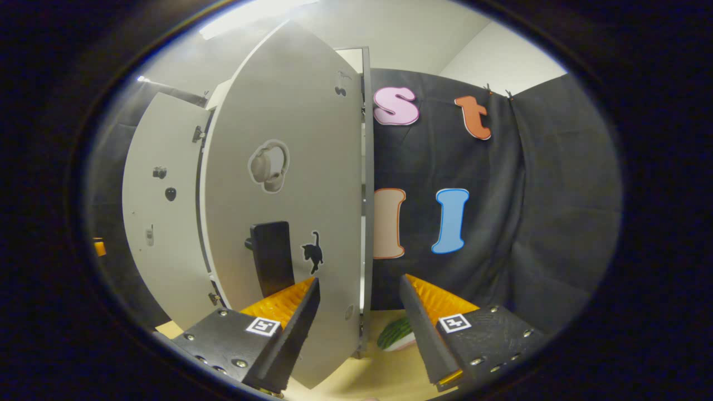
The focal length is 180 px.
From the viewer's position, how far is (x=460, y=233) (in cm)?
66.4

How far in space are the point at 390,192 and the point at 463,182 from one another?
31.9cm

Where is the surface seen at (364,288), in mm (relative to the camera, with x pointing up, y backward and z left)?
(-187, -317, -13)

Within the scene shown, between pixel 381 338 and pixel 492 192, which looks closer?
pixel 381 338

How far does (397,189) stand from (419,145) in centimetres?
22.4

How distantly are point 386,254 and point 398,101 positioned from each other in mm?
738

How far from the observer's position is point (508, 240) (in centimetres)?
63.3

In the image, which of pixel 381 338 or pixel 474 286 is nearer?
pixel 381 338

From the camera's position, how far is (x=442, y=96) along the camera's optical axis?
0.62 m

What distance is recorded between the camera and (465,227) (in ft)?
2.16

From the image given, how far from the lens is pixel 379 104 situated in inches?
25.15

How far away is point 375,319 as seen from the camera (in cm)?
64.3

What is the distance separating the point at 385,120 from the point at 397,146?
0.456 ft

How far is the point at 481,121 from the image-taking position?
0.61 m

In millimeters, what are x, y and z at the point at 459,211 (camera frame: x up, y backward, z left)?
(-33, -657, -425)

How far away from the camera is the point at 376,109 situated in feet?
2.11

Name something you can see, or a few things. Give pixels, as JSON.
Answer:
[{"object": "black handle", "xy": [271, 255]}]
